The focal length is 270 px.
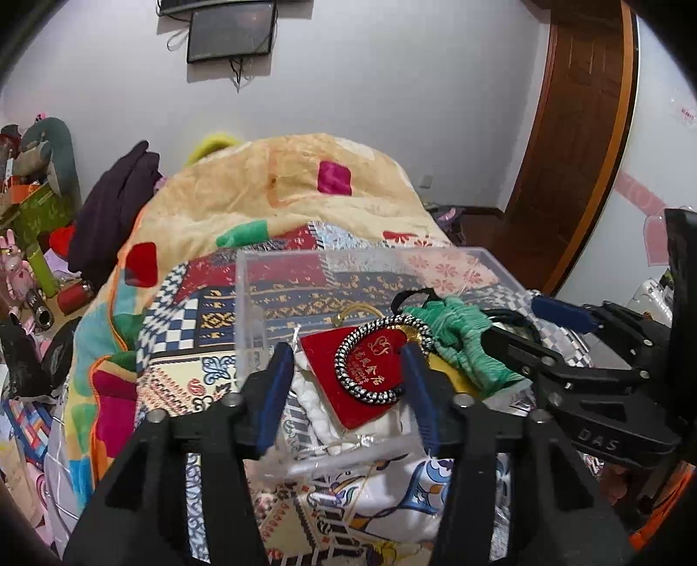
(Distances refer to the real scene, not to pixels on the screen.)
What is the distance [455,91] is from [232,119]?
131.2 cm

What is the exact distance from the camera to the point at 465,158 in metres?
1.640

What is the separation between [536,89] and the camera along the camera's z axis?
4.205 feet

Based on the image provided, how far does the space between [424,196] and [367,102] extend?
2.585 feet

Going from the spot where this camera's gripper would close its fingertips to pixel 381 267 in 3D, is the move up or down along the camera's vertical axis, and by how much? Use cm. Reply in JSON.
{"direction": "up", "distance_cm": 4.8}

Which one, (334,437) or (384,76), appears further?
(384,76)

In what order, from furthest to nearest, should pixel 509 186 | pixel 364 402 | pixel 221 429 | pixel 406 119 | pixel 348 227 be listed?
pixel 509 186 > pixel 406 119 > pixel 348 227 > pixel 364 402 > pixel 221 429

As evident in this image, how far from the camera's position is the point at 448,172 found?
1.685 m

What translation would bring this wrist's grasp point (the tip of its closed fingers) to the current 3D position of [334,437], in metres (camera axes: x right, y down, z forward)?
(-0.009, 0.065, 0.020)

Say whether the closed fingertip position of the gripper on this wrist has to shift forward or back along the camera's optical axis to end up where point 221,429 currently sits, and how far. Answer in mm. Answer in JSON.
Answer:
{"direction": "back", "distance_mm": 67}

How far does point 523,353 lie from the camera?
0.117 metres

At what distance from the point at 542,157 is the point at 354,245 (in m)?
2.034

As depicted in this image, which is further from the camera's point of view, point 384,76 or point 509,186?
point 509,186

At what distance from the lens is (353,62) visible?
1.034 m

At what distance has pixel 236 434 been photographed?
67 millimetres

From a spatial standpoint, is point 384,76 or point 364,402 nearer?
point 364,402

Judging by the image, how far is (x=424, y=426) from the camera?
0.079 meters

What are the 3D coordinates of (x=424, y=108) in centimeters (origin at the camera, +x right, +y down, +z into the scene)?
(44.5, -103.2, 131.0)

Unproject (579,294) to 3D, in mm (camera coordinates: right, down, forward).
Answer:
(1124, 64, 947)

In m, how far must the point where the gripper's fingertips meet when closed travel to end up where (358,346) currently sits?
0.038

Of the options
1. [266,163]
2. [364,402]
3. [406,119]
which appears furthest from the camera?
[406,119]

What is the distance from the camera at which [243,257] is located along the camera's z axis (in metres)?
0.190

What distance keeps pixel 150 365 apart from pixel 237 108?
1.309 meters

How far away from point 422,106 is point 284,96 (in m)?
0.801

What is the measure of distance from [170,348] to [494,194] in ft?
7.831

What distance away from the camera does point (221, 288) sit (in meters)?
0.279

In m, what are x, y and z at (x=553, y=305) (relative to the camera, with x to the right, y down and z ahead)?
(0.147, 0.017, 0.152)
